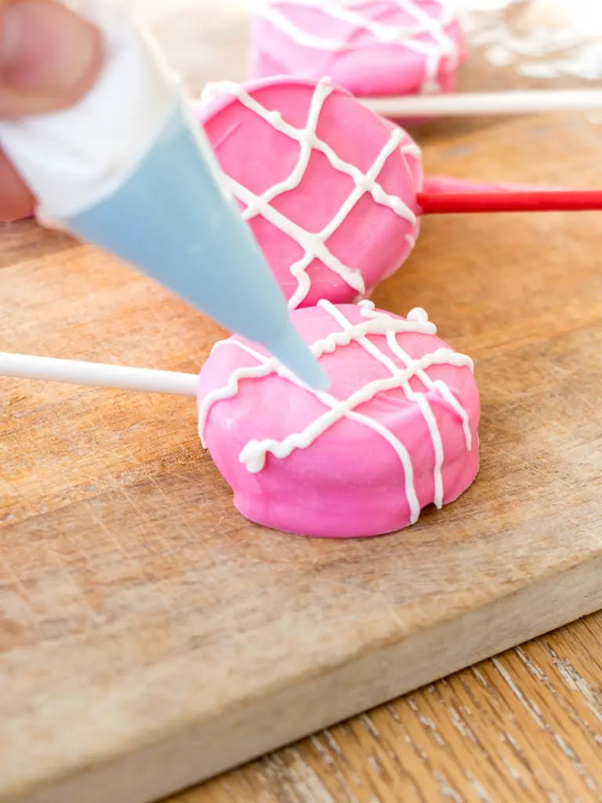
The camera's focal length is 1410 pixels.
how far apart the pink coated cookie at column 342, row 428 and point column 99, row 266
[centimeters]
9.7 centimeters
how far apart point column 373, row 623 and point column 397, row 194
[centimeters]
9.7 centimeters
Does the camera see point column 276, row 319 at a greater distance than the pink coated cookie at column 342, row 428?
no
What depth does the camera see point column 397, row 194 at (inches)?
11.4 inches
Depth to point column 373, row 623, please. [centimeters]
23.5 centimeters
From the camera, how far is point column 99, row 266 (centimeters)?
31.5 centimeters
